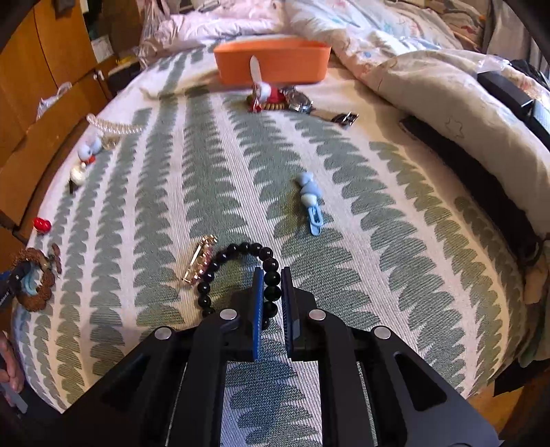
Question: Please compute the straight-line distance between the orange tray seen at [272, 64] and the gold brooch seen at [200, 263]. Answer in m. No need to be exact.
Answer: That's roughly 0.30m.

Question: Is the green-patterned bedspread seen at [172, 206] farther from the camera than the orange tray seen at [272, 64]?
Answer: No

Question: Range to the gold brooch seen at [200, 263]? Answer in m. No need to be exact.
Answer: That's 0.15m.

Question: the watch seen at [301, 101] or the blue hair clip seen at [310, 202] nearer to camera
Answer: The blue hair clip is closest.

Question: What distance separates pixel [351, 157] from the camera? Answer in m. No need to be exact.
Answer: The depth is 0.19m.

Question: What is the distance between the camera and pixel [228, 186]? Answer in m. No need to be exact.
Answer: Roughly 0.18m.

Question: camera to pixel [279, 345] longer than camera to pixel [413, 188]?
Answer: No

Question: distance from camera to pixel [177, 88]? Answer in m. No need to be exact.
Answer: I'd say 0.33m.

